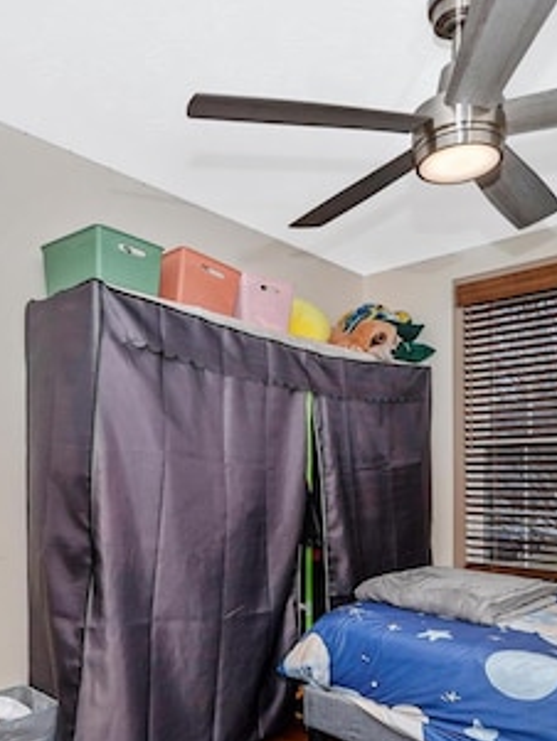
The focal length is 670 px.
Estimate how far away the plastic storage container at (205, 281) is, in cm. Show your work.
Opposite edges: (160, 269), (240, 291)
Actual size ≈ 31.5 cm
Size in the image = √((240 − 160)² + (291 − 269)²) = 83 px
Depth = focal length × actual size / size in the image = 670 × 31.5 / 83 = 254.3 cm
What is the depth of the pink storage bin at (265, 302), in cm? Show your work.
Opposite edges: (238, 296), (292, 308)
Actual size ≈ 23.2 cm
Size in the image = √((292 − 238)² + (308 − 296)²) = 55 px
Depth = focal length × actual size / size in the image = 670 × 23.2 / 55 = 282.6 cm
